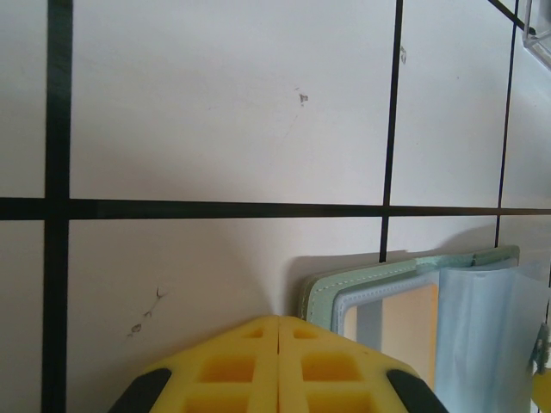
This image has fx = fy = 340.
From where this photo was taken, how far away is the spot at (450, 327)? approx. 14.1 centimeters
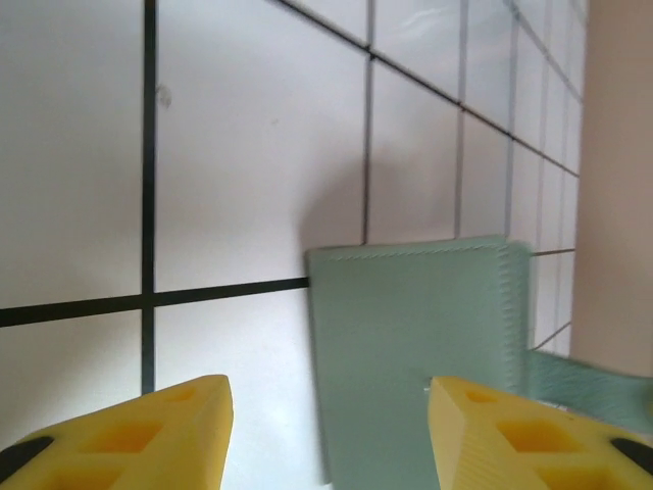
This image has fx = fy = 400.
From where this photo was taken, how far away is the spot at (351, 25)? approx. 16.9 centimeters
